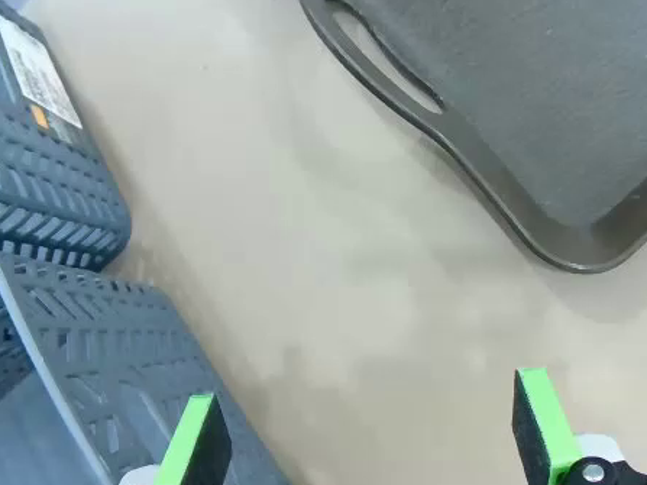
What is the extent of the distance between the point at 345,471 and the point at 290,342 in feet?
0.229

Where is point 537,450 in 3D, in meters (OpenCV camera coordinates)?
(0.051, 0.050, 0.112)

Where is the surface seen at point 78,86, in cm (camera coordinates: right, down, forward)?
(-15.6, -10.0, 30.1)

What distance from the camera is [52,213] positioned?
8.14 inches

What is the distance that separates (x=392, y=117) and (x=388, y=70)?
0.024 metres

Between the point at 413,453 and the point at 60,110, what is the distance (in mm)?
260

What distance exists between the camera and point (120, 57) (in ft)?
0.971

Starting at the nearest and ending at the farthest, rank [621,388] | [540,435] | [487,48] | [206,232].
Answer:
1. [540,435]
2. [621,388]
3. [487,48]
4. [206,232]

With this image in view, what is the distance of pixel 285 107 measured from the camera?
26.7 cm

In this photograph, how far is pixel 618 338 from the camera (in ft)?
0.716

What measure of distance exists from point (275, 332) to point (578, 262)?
0.475ft

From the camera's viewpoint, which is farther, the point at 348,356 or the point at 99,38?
the point at 99,38

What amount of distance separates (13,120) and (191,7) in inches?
5.33

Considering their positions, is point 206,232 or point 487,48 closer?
point 487,48

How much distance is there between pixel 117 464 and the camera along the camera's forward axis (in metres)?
0.138

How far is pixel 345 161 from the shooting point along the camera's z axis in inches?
10.11

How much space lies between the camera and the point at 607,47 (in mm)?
227

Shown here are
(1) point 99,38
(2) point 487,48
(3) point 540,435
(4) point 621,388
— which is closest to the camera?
(3) point 540,435

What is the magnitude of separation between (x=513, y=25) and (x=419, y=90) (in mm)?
61

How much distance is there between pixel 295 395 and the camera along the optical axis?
0.250 m

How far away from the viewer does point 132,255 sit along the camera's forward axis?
27.9cm

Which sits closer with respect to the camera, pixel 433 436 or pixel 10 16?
pixel 433 436

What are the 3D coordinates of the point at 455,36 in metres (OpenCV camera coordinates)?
(0.066, -0.104, 0.246)
